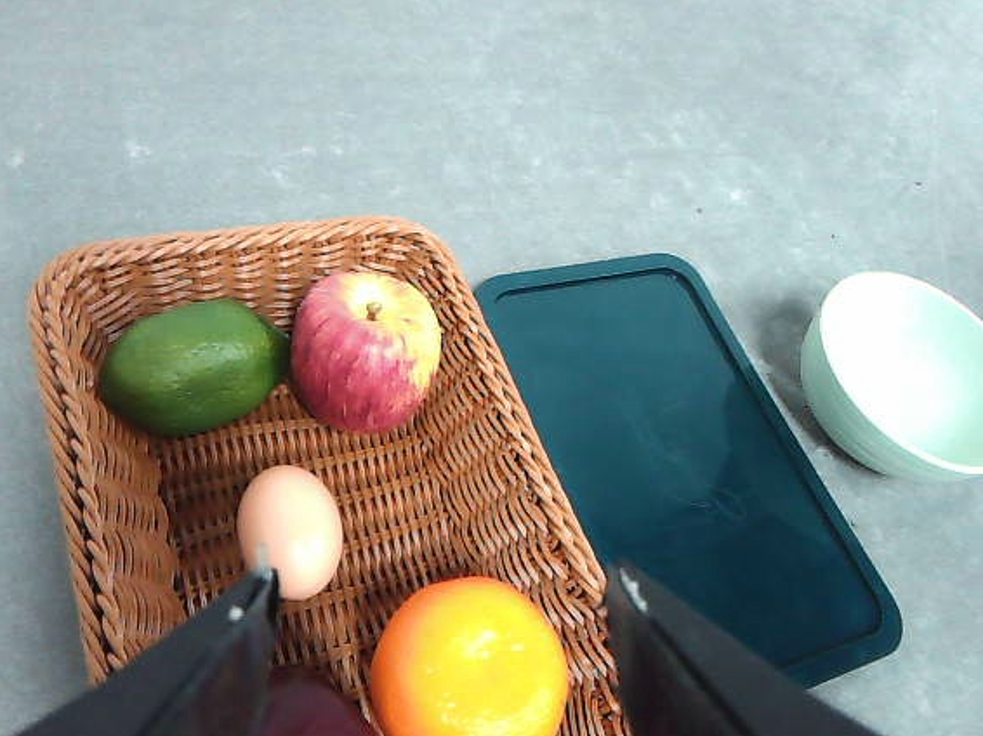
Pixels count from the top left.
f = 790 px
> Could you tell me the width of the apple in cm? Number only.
6.9
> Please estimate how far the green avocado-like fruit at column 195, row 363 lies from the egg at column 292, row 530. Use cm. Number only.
8.5
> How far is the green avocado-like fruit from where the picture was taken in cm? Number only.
34.3
